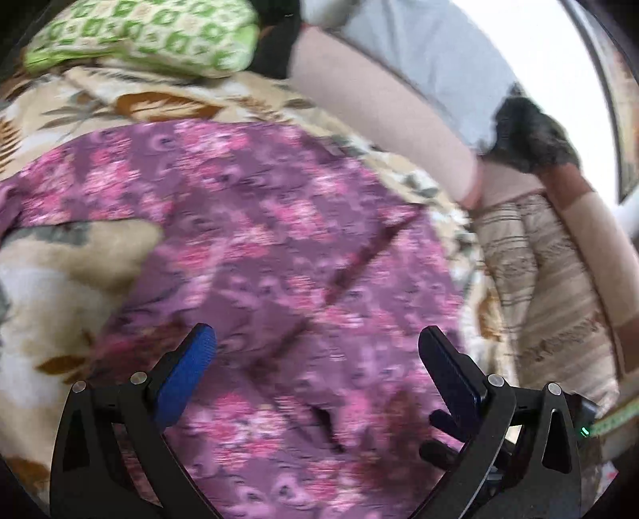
Input: how far away is the spot at 223,177 from the spot at 286,317
(Unit: cm)
Output: 13.6 cm.
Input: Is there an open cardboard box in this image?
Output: No.
Input: Of the spot at 460,209 and the spot at 170,293, which is a longer way from the camera?
Output: The spot at 460,209.
Input: How much distance separates the camera from the purple floral garment at 255,248? (Unit: cm)
If something is missing from the image, reply 'not visible'.
Output: 22.3 cm.
